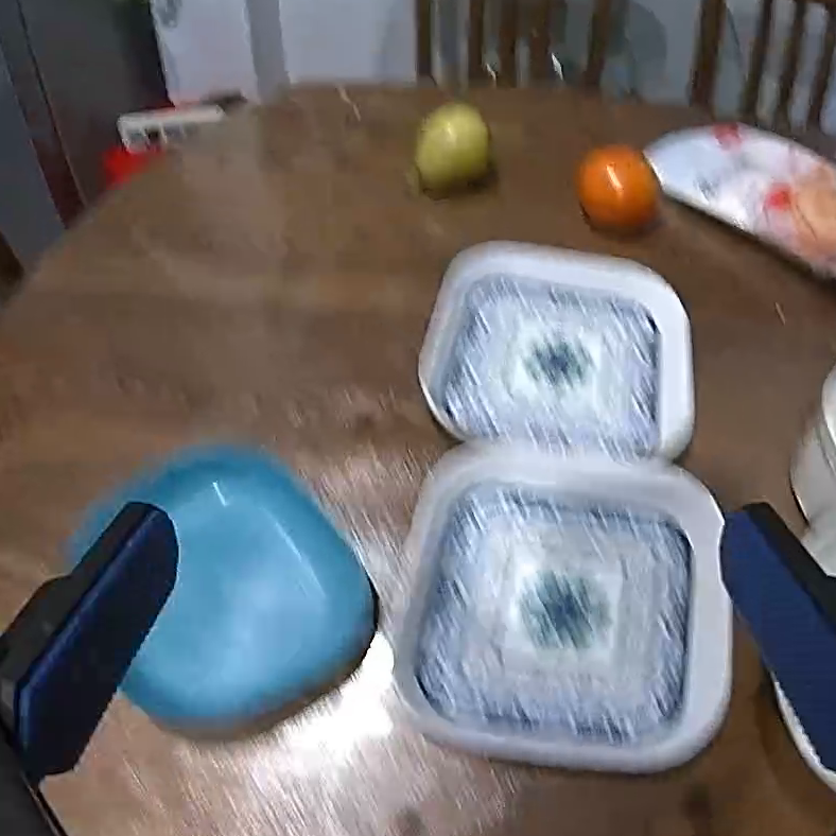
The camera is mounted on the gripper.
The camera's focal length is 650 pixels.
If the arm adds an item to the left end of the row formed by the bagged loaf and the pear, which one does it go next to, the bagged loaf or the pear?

The pear.

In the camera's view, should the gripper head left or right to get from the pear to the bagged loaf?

Right.

